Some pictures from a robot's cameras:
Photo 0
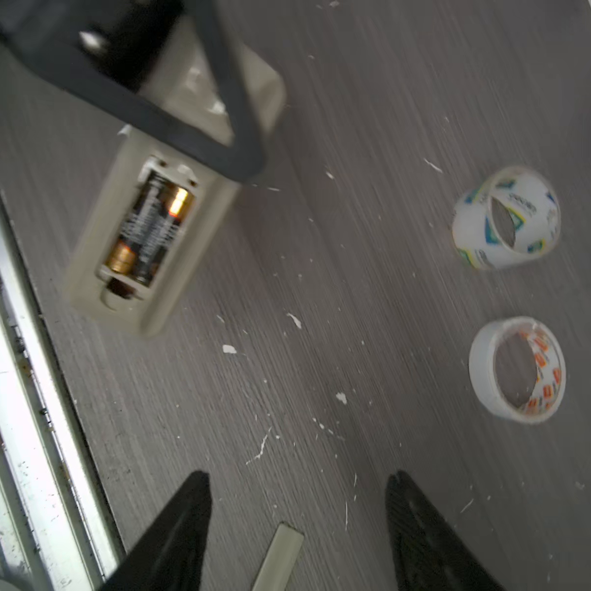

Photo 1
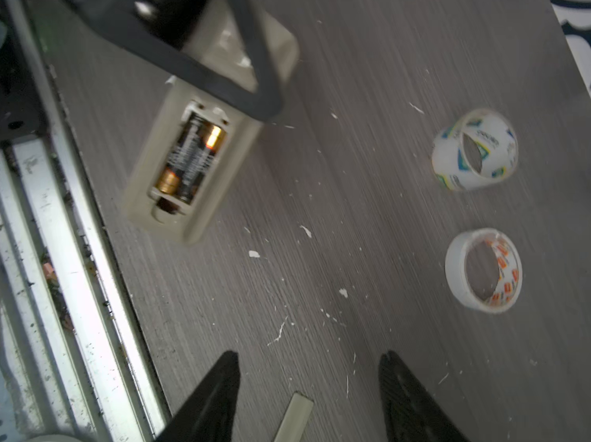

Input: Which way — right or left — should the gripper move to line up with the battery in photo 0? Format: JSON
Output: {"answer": "left"}
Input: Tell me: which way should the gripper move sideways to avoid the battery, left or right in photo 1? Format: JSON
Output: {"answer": "right"}
